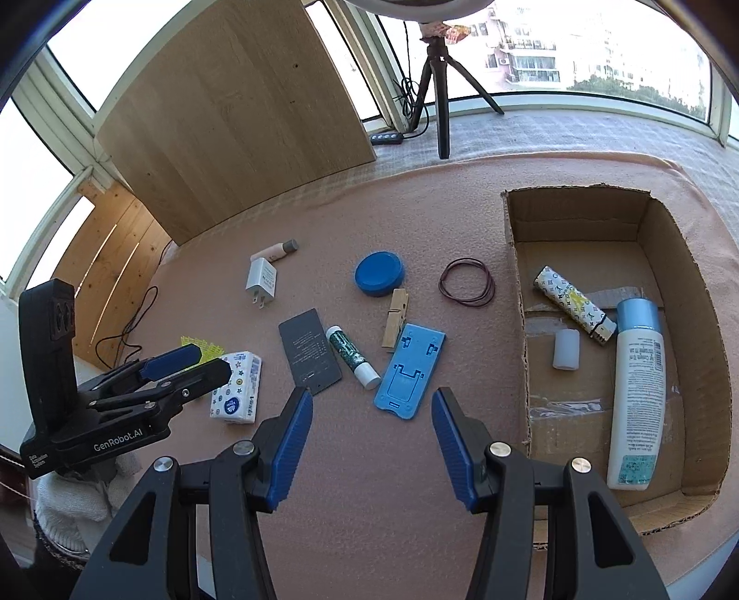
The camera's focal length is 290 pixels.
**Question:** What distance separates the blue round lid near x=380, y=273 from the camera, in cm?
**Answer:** Close to 27.8 cm.

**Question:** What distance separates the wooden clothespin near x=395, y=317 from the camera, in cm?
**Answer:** Close to 25.0 cm.

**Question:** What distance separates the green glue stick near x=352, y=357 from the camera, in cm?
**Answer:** Close to 24.4 cm.

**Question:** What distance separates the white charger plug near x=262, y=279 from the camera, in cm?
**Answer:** Close to 32.4 cm.

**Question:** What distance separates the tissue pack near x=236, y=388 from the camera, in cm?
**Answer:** Close to 26.2 cm.

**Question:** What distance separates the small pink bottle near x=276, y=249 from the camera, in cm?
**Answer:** Close to 36.3 cm.

